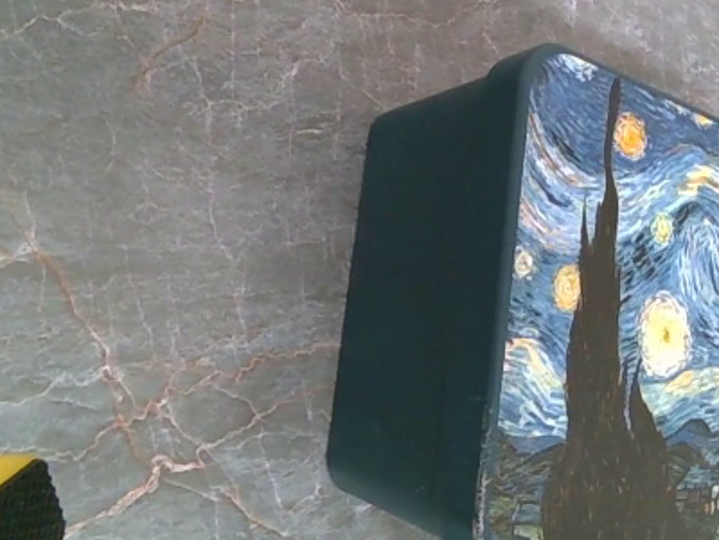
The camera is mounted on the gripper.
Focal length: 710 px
- end effector tip to the box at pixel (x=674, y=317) distance: 12.7 centimetres.
